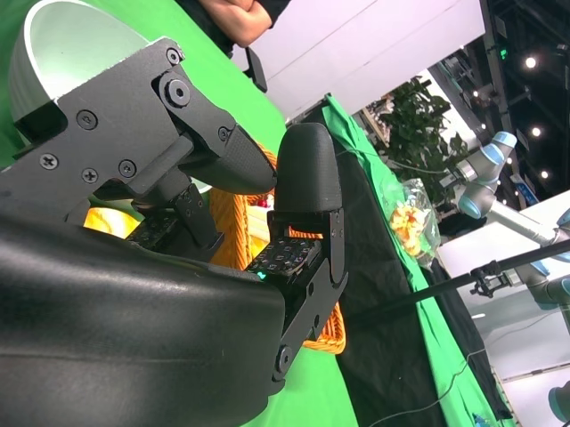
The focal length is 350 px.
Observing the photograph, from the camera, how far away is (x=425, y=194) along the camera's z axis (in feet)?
3.595

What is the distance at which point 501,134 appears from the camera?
1.210m

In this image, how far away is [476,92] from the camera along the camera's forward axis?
5.206 meters

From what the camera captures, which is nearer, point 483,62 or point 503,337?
point 503,337

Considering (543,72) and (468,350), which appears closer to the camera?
(468,350)

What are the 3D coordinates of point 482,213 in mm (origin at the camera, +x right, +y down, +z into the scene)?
(872, 5, 1558)

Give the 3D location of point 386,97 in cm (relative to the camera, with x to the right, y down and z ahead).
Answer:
(98.0, -118.2, 352.0)

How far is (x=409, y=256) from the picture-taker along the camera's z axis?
1054 mm

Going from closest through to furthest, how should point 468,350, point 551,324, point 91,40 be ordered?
point 91,40 → point 468,350 → point 551,324

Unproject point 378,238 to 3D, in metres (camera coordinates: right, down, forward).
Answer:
(0.257, 0.076, 1.011)

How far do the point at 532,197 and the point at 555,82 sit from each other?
1679 millimetres

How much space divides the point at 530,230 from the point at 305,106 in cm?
196.0

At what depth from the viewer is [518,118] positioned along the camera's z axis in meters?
5.178

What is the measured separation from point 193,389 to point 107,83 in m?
0.059

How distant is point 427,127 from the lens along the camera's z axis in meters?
4.827

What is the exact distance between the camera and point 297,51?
2.539 metres

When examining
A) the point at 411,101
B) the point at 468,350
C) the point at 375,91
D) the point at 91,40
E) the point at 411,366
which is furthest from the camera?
the point at 411,101

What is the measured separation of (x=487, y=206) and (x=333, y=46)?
1683 mm

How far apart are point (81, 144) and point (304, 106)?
2979mm

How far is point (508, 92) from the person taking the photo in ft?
16.967

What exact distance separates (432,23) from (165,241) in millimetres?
3031

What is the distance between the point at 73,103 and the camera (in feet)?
0.198
